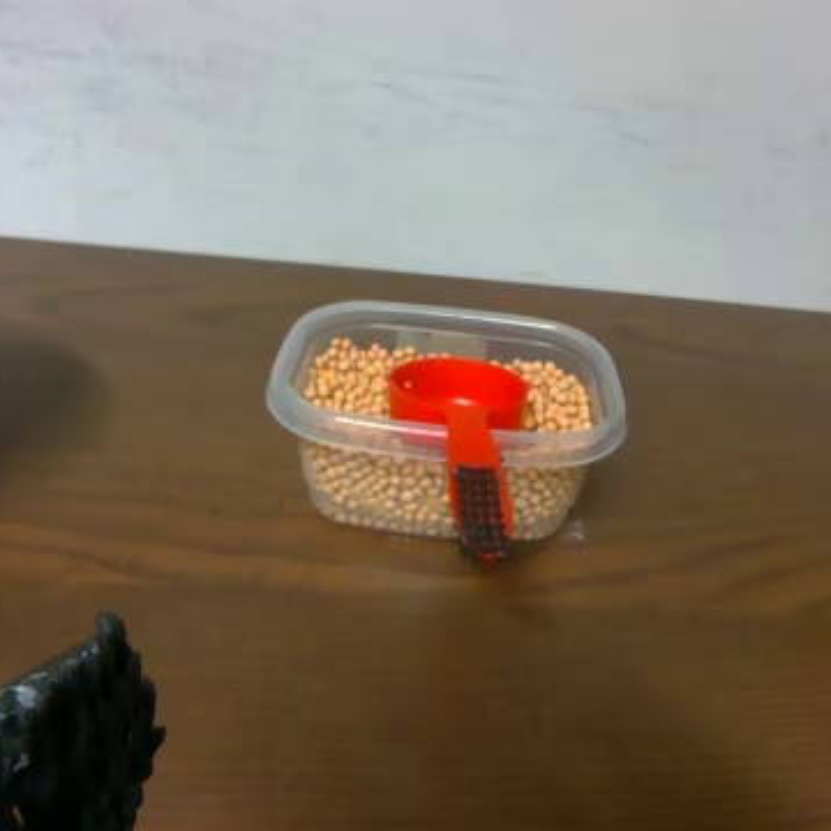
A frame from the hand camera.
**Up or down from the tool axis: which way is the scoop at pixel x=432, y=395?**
Down

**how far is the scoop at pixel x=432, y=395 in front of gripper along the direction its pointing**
10.3 in

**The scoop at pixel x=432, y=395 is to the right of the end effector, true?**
No

